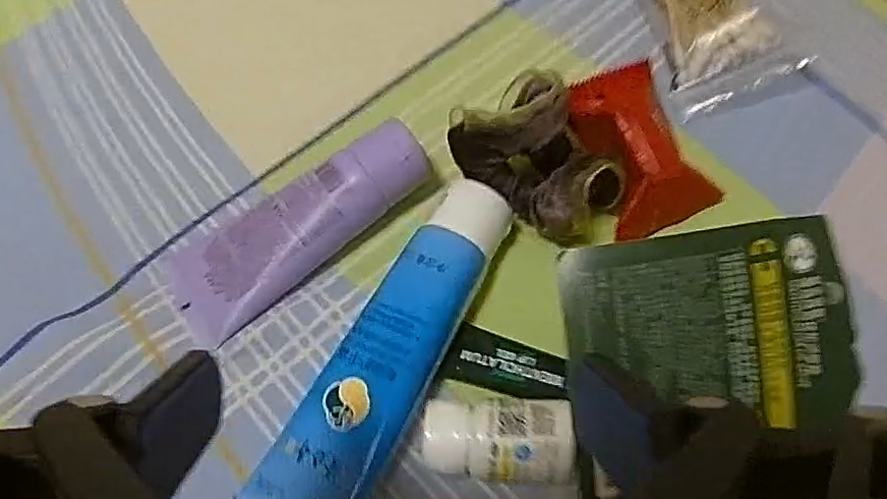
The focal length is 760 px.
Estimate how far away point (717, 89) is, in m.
0.319
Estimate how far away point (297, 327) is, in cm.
27.2
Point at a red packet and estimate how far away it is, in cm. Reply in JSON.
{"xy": [646, 163], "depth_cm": 26.8}
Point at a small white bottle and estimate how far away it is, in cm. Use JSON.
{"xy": [499, 436], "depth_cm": 22.0}
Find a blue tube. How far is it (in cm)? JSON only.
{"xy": [381, 365], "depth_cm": 24.2}
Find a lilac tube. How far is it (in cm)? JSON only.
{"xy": [301, 232], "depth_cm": 27.5}
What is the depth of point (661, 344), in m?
0.231
